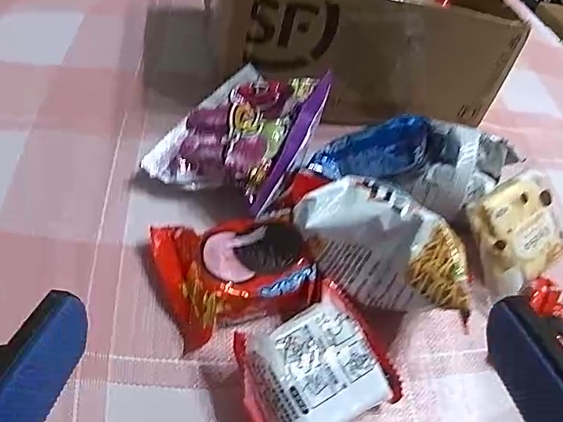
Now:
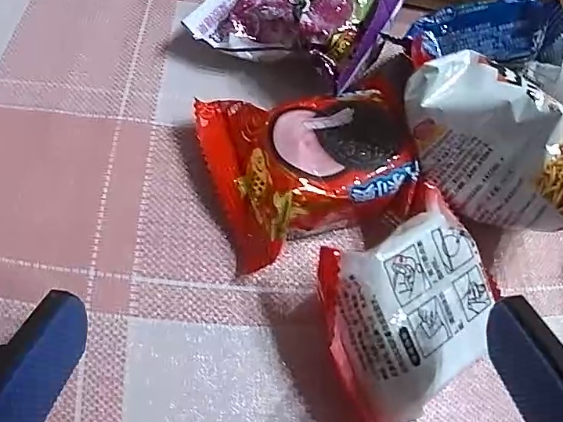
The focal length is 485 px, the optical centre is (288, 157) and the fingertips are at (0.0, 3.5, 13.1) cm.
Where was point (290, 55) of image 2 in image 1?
[224, 185]
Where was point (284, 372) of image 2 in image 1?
[218, 421]
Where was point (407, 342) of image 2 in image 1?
[297, 397]
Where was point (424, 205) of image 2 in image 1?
[320, 297]
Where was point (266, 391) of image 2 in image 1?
out of view
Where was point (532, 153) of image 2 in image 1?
[402, 253]
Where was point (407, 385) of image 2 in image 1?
out of view
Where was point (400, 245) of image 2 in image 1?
[290, 329]
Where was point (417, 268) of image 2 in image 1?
[304, 344]
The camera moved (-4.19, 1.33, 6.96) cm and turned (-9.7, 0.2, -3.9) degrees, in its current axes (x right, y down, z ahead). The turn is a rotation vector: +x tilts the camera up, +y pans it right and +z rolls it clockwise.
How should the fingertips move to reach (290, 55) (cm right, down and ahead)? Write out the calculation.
Match in image 1: (224, 185)
Lens distortion: small
Corrected for the turn = (224, 185) rotated by (9.7, -0.2, 3.9) degrees = (223, 98)
Shift in x = 223 - 290 = -67 px
Pixels from centre = 223 - 288 = -65 px
Depth = (focal length × move right - pixels from centre × move ahead) / shift = (485 × (-4.19) - (-65) × 6.96) / (-67) = (-2032.15 - (-452.4)) / (-67) = -1579.75 / (-67) = 23.6 cm
Right of the camera = (x - centre x) × depth / focal length = (290 - 288) × 23.6 / 485 = 0.1 cm
Down from the camera = (y - centre y) × depth / focal length = (55 - 157) × 23.6 / 485 = -5.0 cm
From the fingertips = (right, down, depth) - fingertips = (0.1, -5.0, 23.6) - (0.0, 3.5, 13.1) = (0.1, -8.5, 10.5) cm
Between the fingers? no
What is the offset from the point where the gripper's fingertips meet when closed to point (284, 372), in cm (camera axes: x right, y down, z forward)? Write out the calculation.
Match in image 1: (218, 421)
Lens distortion: too large to triangulate
Depth ≈ 16.5 cm
Right of the camera ≈ -0.1 cm
Down from the camera ≈ 7.9 cm
From the fingertips = (right, down, depth) - fingertips = (-0.1, 7.9, 16.5) - (0.0, 3.5, 13.1) = (-0.1, 4.4, 3.4) cm
Between the fingers? no
